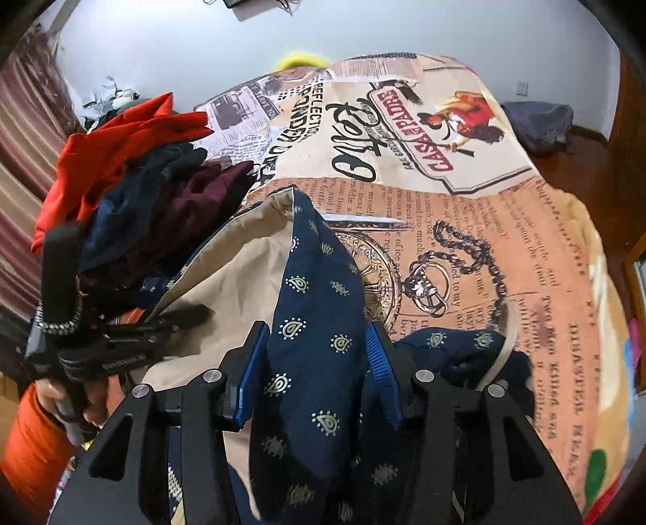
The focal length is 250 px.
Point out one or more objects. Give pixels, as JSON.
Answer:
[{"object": "orange sleeve", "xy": [28, 436]}]

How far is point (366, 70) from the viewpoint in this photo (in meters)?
0.42

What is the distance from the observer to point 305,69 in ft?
1.68

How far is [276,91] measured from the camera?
1.666ft

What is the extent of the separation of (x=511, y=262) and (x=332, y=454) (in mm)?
193

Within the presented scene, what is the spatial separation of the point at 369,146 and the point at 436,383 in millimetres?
330

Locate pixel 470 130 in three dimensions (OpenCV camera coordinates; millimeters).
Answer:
(263, -230, 311)

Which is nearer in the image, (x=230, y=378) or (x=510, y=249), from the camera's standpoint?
(x=230, y=378)

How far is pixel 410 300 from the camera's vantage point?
0.20 metres

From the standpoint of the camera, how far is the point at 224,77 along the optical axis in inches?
41.67

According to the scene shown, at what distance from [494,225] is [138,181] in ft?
1.26

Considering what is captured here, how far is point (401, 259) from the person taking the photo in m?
0.23

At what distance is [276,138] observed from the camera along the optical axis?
1.368 feet

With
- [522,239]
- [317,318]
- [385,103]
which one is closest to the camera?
[317,318]

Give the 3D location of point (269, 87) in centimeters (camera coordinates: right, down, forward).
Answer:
(-11.8, -46.0, 51.0)

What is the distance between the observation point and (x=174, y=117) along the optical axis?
0.25 m

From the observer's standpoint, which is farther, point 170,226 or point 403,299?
point 170,226

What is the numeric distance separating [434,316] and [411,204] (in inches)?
5.34
